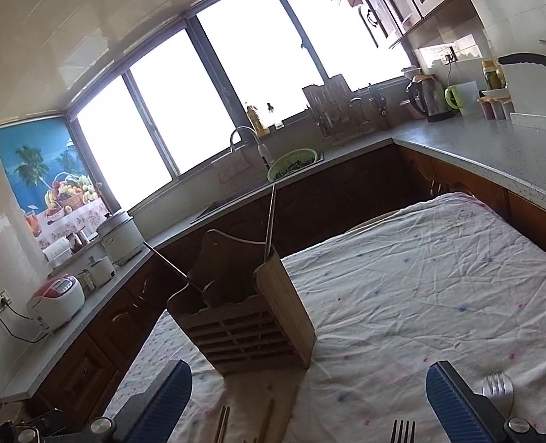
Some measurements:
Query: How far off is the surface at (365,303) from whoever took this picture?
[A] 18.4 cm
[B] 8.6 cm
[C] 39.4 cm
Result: [C]
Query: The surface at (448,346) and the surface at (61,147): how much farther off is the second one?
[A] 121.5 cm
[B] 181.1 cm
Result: [B]
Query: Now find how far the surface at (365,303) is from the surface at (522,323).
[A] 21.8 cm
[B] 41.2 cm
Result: [A]
